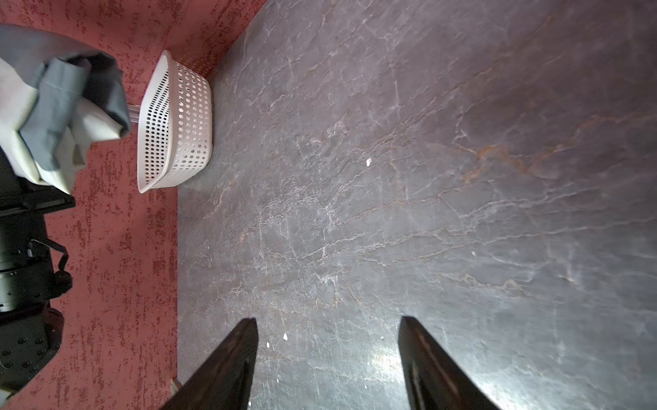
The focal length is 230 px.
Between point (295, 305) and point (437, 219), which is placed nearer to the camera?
point (437, 219)

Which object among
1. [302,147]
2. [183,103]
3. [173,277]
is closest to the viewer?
[302,147]

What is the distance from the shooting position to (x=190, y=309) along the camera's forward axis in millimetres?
583

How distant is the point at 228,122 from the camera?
45.6cm

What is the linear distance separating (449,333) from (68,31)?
28.03 inches

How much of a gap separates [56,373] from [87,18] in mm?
718

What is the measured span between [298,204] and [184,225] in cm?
48.8

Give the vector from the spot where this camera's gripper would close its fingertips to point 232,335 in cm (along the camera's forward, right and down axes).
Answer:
(-1.3, -3.3, -0.6)

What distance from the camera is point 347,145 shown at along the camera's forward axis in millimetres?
246

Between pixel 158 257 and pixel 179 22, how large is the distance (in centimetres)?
58.7

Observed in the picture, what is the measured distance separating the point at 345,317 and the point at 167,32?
55.1 centimetres

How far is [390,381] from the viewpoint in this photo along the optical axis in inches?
8.07

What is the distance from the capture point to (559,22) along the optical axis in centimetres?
13.7

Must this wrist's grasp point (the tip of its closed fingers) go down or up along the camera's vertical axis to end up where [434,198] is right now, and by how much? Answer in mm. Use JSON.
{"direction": "up", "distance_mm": 53}

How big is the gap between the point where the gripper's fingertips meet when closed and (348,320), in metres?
0.159

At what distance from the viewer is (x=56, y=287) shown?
1.004 feet

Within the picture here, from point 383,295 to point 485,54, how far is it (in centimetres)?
19.4

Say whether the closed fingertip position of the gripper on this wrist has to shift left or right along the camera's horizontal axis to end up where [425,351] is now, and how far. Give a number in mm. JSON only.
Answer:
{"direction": "right", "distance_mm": 31}

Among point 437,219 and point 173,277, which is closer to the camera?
point 437,219

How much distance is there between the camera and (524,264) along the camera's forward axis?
0.144m

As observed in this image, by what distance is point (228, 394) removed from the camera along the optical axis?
0.239 ft

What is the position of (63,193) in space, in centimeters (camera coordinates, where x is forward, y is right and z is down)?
(30.2, -34.2, -1.0)

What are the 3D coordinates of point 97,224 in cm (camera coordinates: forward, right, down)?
(60.9, -60.2, 5.6)

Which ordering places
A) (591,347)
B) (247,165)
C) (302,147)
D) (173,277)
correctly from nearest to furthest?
(591,347) < (302,147) < (247,165) < (173,277)

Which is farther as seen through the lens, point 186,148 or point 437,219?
point 186,148

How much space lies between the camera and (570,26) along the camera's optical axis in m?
0.134

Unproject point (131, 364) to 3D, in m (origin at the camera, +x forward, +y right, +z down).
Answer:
(0.628, -0.528, 0.415)
